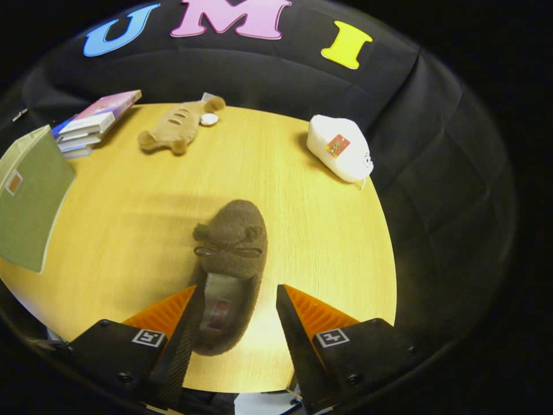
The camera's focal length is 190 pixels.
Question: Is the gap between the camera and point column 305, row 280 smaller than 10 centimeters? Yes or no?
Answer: no

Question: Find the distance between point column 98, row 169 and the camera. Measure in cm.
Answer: 27.1 centimeters

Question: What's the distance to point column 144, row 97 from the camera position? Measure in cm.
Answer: 45.3 centimeters

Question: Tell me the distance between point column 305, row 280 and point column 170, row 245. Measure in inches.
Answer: 8.7 inches

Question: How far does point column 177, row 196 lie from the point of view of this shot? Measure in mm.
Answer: 296 millimeters

